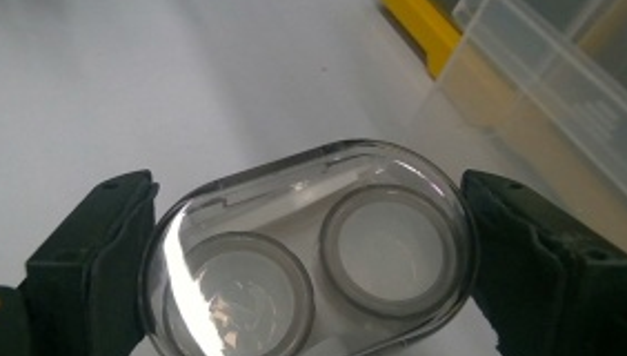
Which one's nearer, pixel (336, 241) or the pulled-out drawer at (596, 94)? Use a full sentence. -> Comparing how far pixel (336, 241) and the pulled-out drawer at (596, 94) are from the camera, the nearer is pixel (336, 241).
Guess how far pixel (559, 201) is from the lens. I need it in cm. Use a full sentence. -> The range from the camera to pixel (559, 201) is 16.0 centimetres.
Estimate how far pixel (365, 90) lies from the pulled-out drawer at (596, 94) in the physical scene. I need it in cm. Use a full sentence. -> Going straight from the pulled-out drawer at (596, 94) to pixel (365, 90) covers 15.0 centimetres.
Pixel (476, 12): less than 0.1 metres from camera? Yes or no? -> No
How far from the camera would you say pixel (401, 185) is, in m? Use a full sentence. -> The z-distance from the camera to pixel (401, 185) is 0.082 metres.
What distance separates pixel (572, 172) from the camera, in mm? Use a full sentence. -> The distance from the camera to pixel (572, 172) is 154 millimetres.
